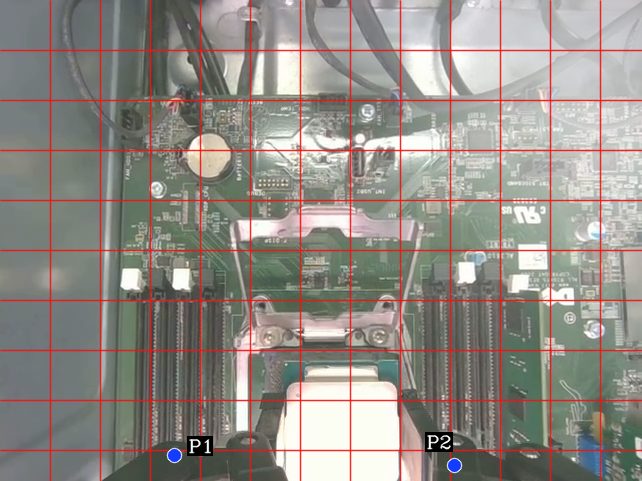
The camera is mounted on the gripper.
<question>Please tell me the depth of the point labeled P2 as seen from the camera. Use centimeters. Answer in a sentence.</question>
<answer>I'd estimate 9 centimeters.</answer>
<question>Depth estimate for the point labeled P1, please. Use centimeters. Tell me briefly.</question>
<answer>Approximately 10 centimeters.</answer>
